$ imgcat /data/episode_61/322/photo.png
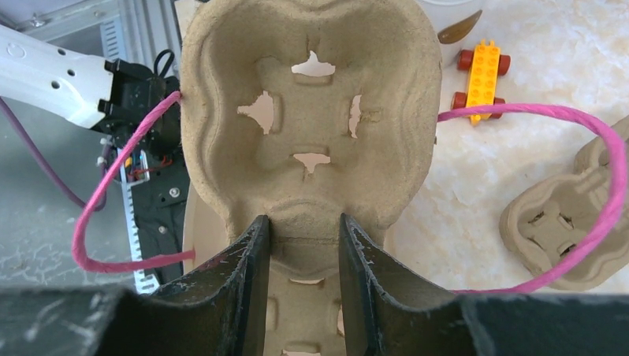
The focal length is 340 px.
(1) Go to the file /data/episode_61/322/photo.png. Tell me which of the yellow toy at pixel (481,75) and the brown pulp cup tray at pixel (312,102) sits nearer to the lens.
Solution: brown pulp cup tray
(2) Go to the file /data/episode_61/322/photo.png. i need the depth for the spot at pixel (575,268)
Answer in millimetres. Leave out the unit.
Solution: 340
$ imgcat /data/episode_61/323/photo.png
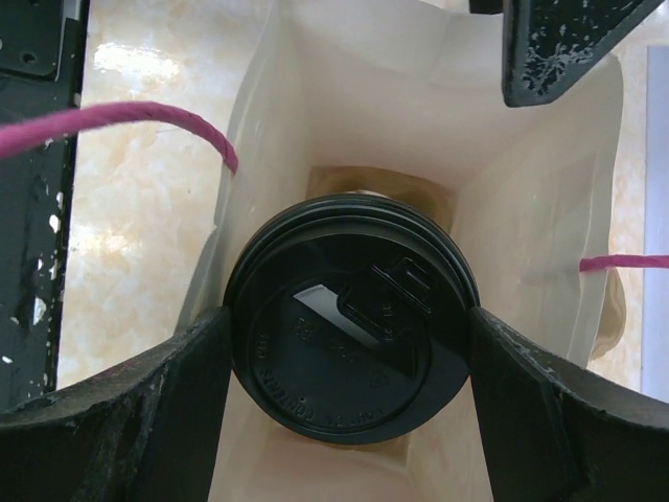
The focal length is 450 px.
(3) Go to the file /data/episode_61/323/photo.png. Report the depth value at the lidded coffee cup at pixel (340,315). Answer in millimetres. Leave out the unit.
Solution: 138
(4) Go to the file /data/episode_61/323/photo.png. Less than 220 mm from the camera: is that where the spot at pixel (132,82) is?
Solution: No
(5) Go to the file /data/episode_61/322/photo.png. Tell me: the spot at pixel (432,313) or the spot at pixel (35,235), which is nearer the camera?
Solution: spot at pixel (432,313)
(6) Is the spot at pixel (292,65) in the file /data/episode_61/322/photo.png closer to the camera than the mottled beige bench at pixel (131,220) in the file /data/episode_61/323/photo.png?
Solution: Yes
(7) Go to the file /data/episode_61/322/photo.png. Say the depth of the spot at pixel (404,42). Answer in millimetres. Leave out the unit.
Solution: 139
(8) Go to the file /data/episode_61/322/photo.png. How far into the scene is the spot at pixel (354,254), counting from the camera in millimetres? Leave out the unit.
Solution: 101
